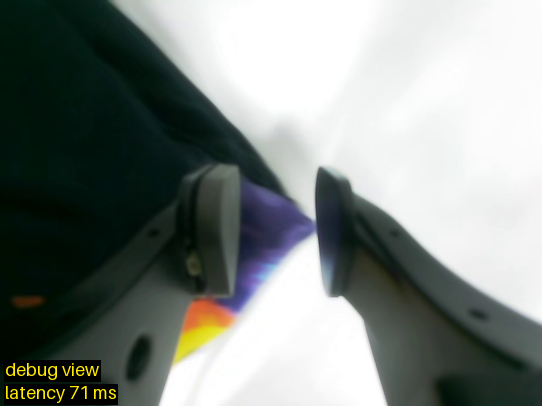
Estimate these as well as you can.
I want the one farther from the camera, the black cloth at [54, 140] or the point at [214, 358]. point at [214, 358]
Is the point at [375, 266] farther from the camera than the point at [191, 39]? no
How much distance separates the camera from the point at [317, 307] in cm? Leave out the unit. 20.1
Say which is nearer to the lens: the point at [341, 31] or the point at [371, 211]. point at [371, 211]
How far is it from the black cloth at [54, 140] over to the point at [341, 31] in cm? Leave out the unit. 17.6
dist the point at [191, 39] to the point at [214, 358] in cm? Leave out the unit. 20.4
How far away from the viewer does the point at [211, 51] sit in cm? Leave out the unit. 19.8
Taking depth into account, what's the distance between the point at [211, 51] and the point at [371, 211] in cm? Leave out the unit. 16.3
